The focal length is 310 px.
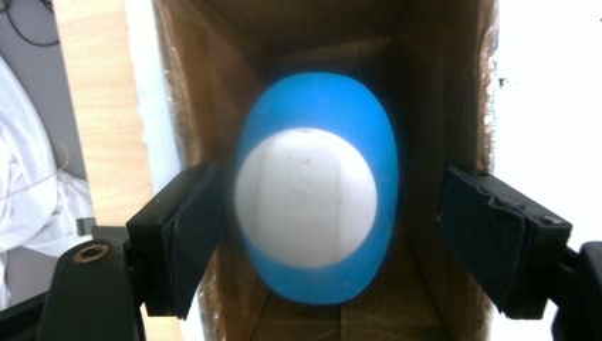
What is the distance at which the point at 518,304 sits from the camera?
6.3cm

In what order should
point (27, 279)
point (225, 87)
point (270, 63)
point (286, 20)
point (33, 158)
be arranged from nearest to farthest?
point (225, 87), point (286, 20), point (270, 63), point (33, 158), point (27, 279)

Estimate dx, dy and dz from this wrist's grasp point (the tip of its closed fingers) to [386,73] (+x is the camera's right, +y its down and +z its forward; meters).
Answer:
(0.058, -0.085, 0.130)

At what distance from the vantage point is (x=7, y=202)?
1052 millimetres

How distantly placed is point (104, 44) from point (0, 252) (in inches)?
50.54

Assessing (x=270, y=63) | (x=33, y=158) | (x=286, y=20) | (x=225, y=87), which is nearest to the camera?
(x=225, y=87)

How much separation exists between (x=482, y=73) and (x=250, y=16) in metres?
0.104

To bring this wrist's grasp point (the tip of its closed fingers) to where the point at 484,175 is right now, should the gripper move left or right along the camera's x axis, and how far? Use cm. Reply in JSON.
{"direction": "right", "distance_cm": 3.8}

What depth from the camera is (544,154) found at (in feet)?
0.782

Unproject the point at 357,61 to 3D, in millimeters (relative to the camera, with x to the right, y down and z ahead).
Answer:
(45, -88, 248)

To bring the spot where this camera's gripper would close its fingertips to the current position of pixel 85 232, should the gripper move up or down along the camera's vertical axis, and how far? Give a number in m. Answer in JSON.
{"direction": "down", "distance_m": 0.065}

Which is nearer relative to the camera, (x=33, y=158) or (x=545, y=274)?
(x=545, y=274)

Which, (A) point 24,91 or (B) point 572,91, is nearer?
(B) point 572,91

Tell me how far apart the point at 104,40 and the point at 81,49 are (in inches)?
1.11

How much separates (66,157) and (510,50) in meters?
1.315

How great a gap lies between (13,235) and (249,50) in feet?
4.520

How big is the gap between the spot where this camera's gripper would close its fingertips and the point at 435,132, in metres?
0.046

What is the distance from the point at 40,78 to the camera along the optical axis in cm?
106.5

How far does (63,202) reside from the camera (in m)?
1.063

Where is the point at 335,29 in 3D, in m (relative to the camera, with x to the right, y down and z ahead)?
(0.022, -0.091, 0.196)

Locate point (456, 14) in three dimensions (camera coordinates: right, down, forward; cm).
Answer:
(5.2, -5.2, 10.3)

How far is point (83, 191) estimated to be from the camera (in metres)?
1.072

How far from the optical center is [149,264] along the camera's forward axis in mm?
69

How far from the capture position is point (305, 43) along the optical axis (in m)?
0.222

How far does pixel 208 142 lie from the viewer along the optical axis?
0.108 meters

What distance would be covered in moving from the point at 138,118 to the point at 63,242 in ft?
3.600
